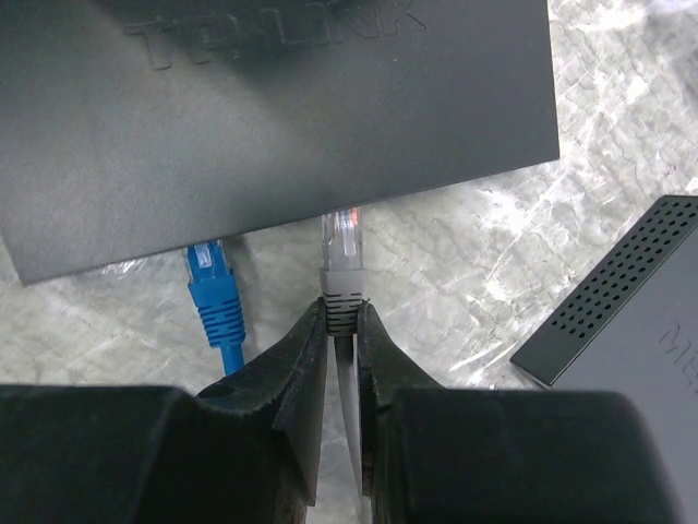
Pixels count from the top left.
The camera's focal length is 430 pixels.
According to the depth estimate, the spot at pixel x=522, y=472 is 30 mm from the camera.
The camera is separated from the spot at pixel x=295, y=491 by 76 mm.
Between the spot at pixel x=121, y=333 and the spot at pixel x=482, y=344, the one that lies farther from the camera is the spot at pixel x=482, y=344.
